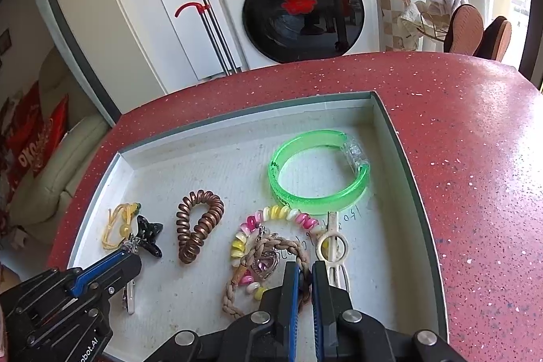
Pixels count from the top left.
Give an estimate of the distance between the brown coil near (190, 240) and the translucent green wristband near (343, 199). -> About 4.1 inches
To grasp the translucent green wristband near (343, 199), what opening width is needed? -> About 2.8 inches
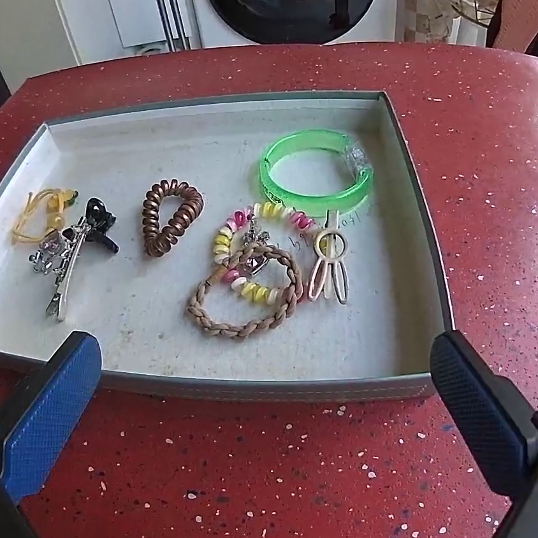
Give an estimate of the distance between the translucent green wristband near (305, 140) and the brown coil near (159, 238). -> About 5.0 inches
